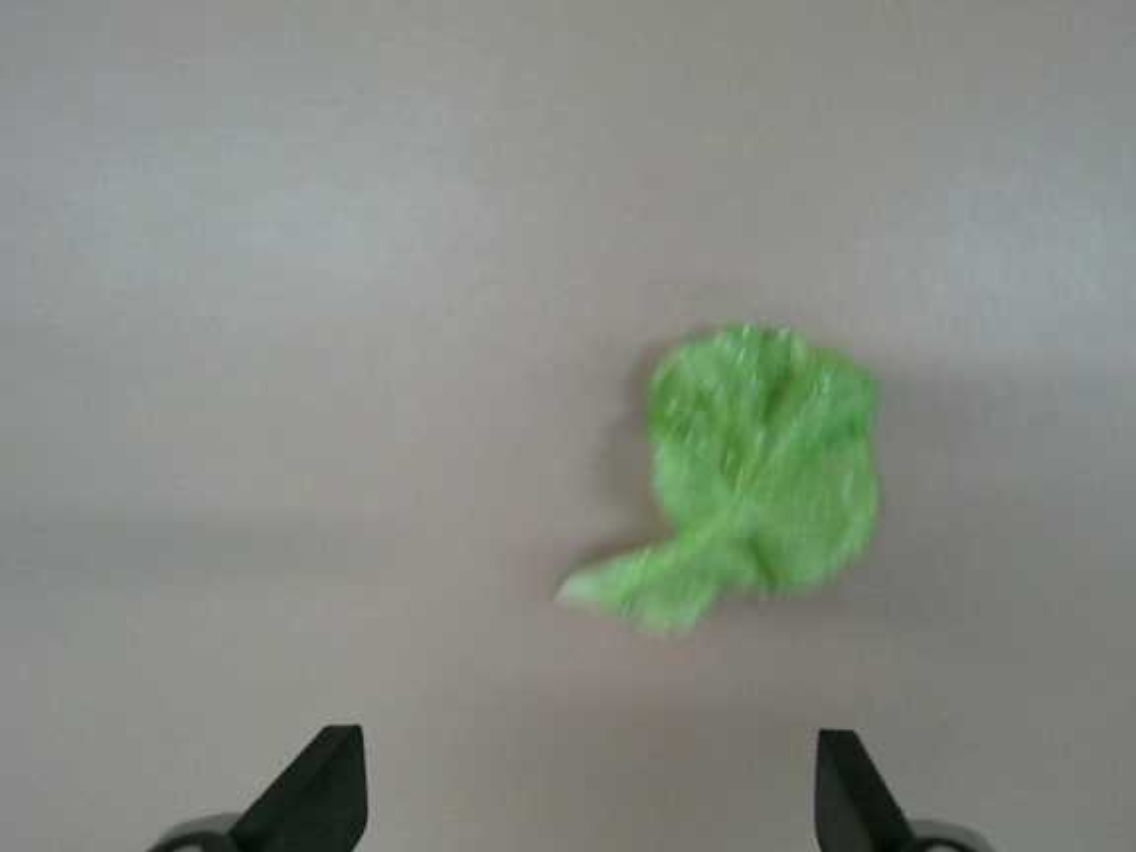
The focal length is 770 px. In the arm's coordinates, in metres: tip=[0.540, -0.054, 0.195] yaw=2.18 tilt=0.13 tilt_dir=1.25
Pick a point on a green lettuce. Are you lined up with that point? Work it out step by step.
Green lettuce: at (761, 477)
Spot straight below the gripper: (583, 531)
Error right in the picture: about 0.084 m
Error up in the picture: about 0.026 m
Picture right, in the arm's axes = (cos(yaw), sin(yaw)) = (cos(2.18), sin(2.18)) = (-0.572, 0.820)
Picture up, in the arm's axes = (-sin(yaw), cos(yaw)) = (-0.820, -0.572)
Move = error right * picture right + error up * picture up = 0.084 * (-0.572, 0.820) + 0.026 * (-0.820, -0.572) = (-0.069, 0.054) m
New position = tip + move = (0.540, -0.054) + (-0.069, 0.054) = (0.471, 0.000) m
Distance to move = sqrt((-0.069)^2 + 0.054^2) = 0.088 m
Lined up (within 0.02 m)? 0.088 >= 0.02, so no
